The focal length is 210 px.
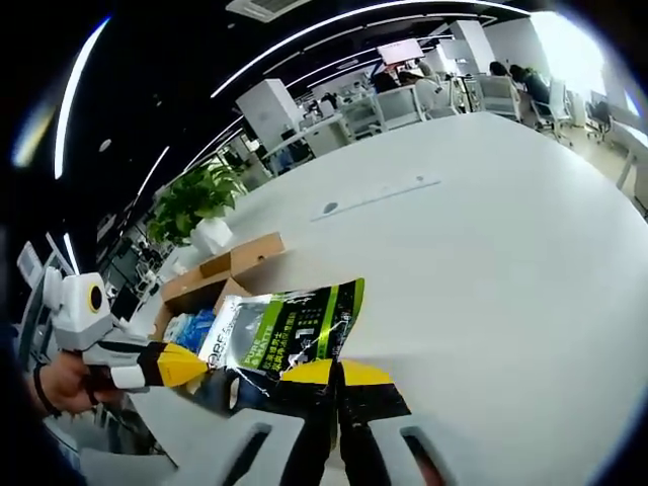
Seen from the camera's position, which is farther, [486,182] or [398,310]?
[486,182]

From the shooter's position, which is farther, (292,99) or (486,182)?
(292,99)

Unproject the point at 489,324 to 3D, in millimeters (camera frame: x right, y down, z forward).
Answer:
(150, 62, 161)

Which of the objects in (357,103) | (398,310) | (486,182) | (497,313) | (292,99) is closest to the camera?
(497,313)

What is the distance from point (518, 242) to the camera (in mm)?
195

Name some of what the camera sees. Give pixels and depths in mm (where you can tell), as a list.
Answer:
- bag [289, 329]: 153 mm
- box [218, 271]
- potted plant [197, 208]: 545 mm

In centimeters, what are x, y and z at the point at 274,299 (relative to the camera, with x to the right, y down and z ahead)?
(-5.4, 3.5, 18.5)

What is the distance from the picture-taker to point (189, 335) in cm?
28.6

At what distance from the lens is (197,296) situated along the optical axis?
328 mm

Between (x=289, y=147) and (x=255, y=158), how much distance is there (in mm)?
1514

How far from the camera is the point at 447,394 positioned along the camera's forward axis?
0.458 ft

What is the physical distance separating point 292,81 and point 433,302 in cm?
685.8

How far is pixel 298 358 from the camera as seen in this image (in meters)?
0.132

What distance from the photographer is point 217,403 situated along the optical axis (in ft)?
0.413

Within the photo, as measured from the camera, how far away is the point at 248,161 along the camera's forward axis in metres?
4.975

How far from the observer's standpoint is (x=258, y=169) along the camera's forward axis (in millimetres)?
4807

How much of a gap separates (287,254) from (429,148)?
479mm

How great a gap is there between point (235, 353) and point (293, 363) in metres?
0.062
